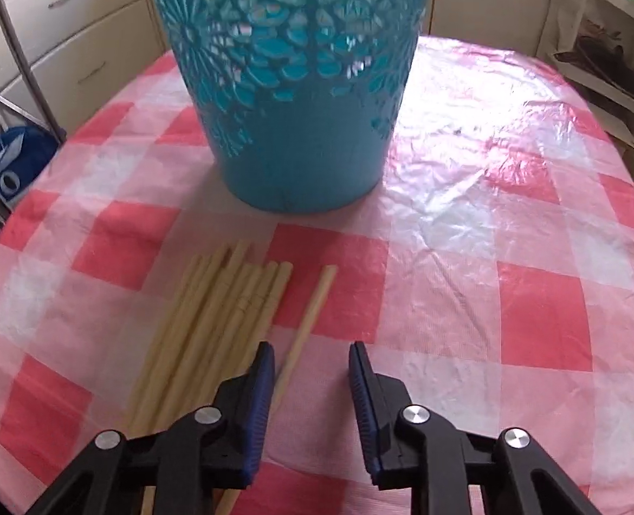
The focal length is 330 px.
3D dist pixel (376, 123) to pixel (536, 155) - 15.4 centimeters.
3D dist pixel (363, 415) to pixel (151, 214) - 15.8 centimeters.
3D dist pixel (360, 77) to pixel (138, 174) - 16.1 centimeters.
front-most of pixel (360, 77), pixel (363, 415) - Pixel (363, 415).
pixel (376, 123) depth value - 13.7 centimeters.
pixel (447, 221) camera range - 16.8 centimeters.
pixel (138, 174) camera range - 19.7 centimeters.
